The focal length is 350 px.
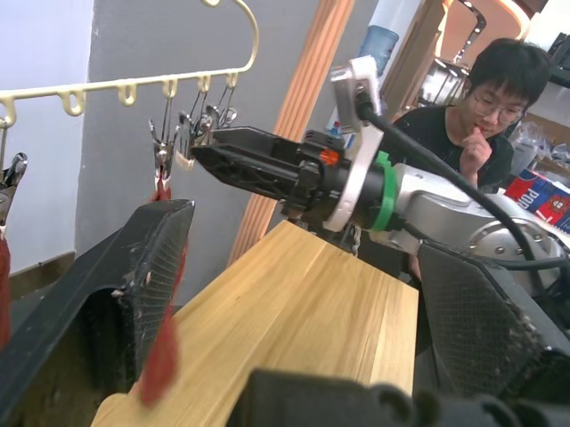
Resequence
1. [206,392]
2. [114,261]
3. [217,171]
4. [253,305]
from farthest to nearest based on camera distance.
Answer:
[253,305]
[206,392]
[217,171]
[114,261]

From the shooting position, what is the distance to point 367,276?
67.6 centimetres

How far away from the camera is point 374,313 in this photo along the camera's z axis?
0.577 meters

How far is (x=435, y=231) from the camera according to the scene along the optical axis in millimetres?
251

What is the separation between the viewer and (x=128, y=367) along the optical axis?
0.223ft

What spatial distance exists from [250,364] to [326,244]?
0.354 meters

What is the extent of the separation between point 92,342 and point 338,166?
0.196 m

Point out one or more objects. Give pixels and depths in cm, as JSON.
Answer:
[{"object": "person", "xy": [481, 97], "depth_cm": 85.6}]

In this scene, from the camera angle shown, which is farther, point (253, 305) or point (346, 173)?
point (253, 305)

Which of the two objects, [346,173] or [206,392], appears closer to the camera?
[346,173]

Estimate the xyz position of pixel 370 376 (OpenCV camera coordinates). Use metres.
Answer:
(0.115, 0.217, 0.453)

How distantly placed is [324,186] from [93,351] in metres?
0.186

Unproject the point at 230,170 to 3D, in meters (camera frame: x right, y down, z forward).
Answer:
(-0.033, -0.026, 0.227)

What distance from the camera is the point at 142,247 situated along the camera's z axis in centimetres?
7.0

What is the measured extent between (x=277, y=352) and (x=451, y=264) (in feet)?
1.312

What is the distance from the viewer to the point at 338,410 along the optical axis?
0.141 feet

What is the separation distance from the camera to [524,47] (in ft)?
2.650

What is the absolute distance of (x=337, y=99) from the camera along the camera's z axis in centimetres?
21.8
